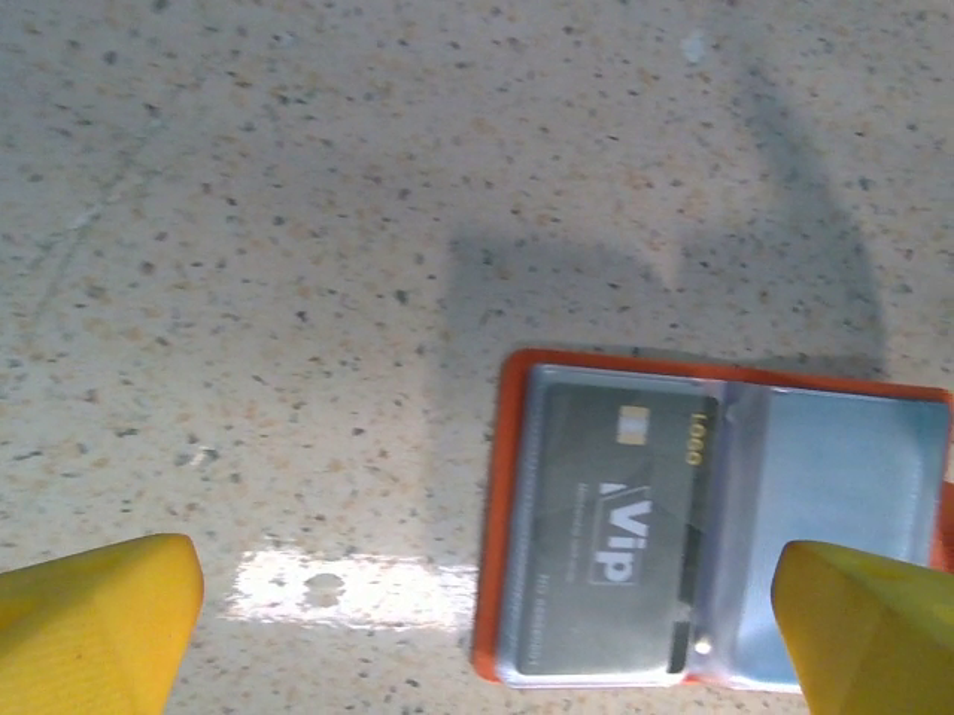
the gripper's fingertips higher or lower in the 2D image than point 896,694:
Higher
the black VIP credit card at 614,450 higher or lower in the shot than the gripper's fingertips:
Higher
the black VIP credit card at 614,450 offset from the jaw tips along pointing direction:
2.8 in
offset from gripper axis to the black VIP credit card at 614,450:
Right: 1.5 in, down: 1.1 in
